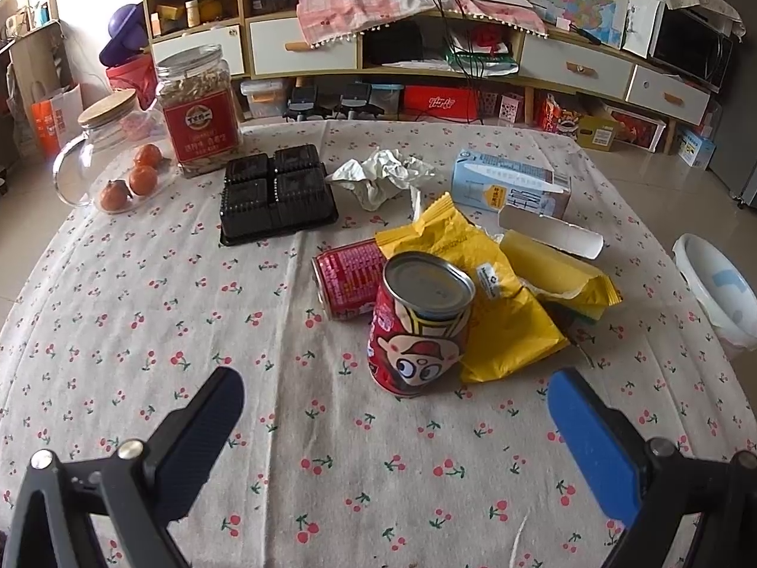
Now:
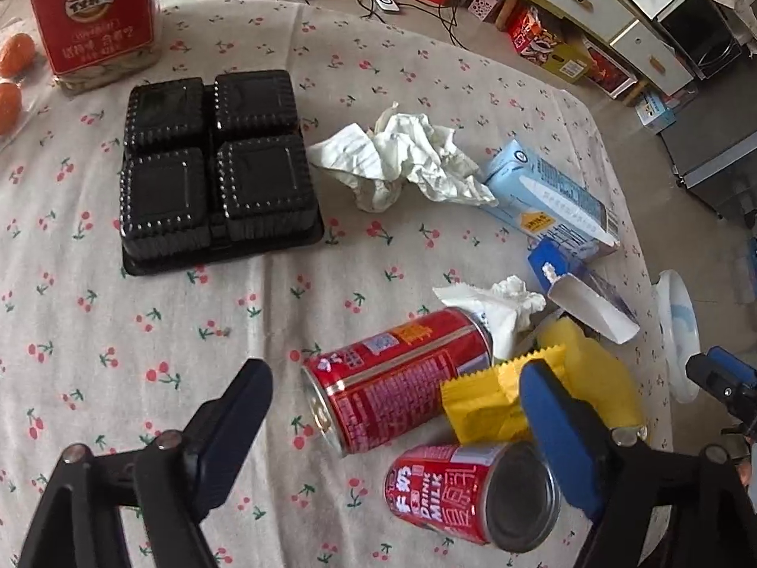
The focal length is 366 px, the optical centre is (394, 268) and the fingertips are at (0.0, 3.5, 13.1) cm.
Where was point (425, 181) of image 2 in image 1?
[390, 173]
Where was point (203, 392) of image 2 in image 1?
[254, 293]
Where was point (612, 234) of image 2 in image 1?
[559, 185]
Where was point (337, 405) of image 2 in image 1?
[324, 274]
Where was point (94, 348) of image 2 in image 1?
[193, 279]
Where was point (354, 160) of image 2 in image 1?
[349, 173]
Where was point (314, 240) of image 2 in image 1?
[332, 220]
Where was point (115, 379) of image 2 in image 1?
[201, 292]
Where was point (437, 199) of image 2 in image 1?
[405, 187]
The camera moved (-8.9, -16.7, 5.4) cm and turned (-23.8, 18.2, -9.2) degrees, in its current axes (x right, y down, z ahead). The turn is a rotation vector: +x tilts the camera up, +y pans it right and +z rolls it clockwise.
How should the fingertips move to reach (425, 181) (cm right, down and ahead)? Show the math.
Match in image 1: (390, 173)
Lens distortion: small
With the camera's turn undone = (390, 173) rotated by (23.8, -18.2, 9.2) degrees = (287, -45)
Shift in y = -45 − 181 = -226 px
Pixels from centre = -45 − 268 = -313 px
Depth = (focal length × move down − pixels from centre × move ahead) / shift = (366 × (-16.7) − (-313) × 5.4) / (-226) = (-6112.2 − (-1690.2)) / (-226) = -4422 / (-226) = 19.6 cm
Right of the camera = (x − centre x) × depth / focal length = (425 − 394) × 19.6 / 366 = 1.7 cm
Down from the camera = (y − centre y) × depth / focal length = (181 − 268) × 19.6 / 366 = -4.7 cm
Offset = (right, down, depth) − fingertips = (1.7, -4.7, 19.6) − (0.0, 3.5, 13.1) = (1.7, -8.2, 6.5) cm
Between the fingers? no
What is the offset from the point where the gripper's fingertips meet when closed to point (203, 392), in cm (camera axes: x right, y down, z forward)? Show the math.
Match in image 1: (254, 293)
Lens distortion: noticeable, but triangulation still works here
With the camera's turn undone = (254, 293) rotated by (23.8, -18.2, 9.2) degrees = (86, 80)
Shift in y = 80 − 392 = -312 px
Pixels from centre = 80 − 268 = -188 px
Depth = (focal length × move down − pixels from centre × move ahead) / shift = (366 × (-16.7) − (-188) × 5.4) / (-312) = (-6112.2 − (-1015.2)) / (-312) = -5097 / (-312) = 16.3 cm
Right of the camera ≈ -9.9 cm
Down from the camera ≈ 6.4 cm
Offset = (right, down, depth) − fingertips = (-9.9, 6.4, 16.3) − (0.0, 3.5, 13.1) = (-9.9, 2.9, 3.2) cm
Between the fingers? no
